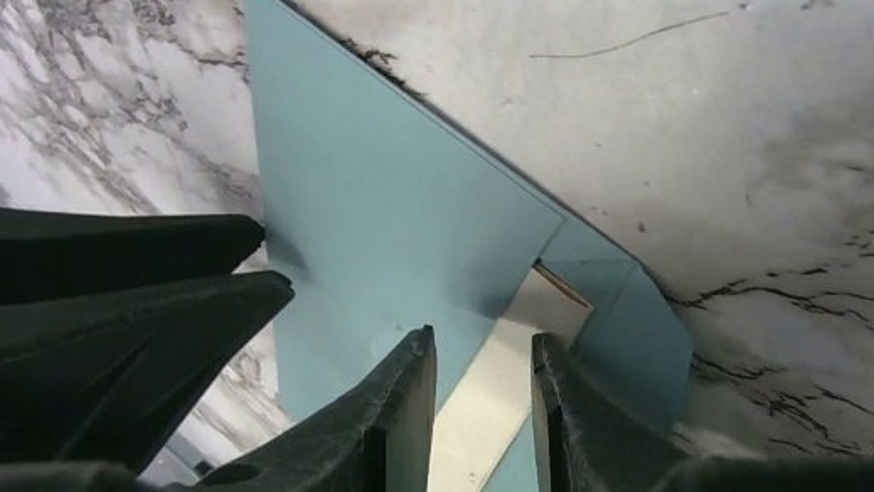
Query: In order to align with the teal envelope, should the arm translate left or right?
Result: left
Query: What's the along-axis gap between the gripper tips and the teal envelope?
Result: approx. 31 millimeters
